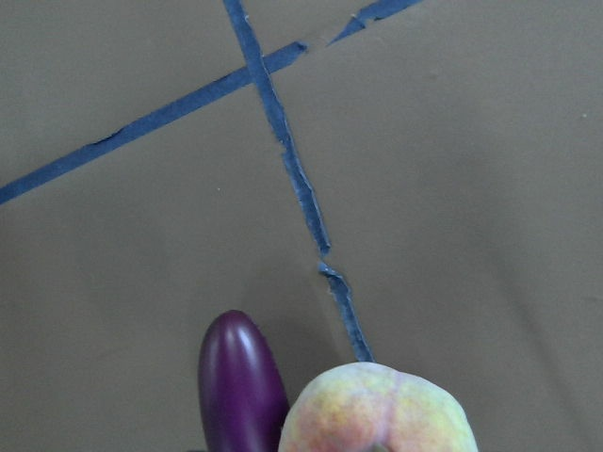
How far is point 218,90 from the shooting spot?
0.239m

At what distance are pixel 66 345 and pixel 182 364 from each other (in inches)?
3.06

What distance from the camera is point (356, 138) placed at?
22.2 cm

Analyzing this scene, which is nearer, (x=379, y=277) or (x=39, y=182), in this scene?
(x=379, y=277)

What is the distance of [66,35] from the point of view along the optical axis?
0.262 m

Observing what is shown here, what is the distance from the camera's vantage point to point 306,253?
228 millimetres

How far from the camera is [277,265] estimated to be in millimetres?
232

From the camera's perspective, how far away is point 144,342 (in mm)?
250

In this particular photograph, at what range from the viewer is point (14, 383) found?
272 mm

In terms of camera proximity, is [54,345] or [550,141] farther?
[54,345]

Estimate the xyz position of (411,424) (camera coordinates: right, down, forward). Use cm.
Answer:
(3.9, 7.2, 15.7)

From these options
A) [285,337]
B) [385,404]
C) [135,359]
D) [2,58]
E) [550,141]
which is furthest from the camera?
[2,58]

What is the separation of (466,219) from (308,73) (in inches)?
4.30

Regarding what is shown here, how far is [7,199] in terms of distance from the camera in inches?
10.71

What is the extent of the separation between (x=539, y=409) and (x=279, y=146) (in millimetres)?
180

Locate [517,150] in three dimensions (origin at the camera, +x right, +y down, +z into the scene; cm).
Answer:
(10.1, -3.5, 20.5)

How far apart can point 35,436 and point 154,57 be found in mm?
242

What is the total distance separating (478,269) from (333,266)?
0.231 ft

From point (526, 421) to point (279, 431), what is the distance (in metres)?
0.116

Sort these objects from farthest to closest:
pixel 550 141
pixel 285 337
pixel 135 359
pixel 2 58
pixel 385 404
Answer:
pixel 2 58
pixel 135 359
pixel 285 337
pixel 550 141
pixel 385 404

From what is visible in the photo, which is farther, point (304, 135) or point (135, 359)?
point (135, 359)

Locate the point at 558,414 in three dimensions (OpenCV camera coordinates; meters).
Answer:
(0.119, 0.088, 0.202)

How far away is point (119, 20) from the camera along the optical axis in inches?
9.99
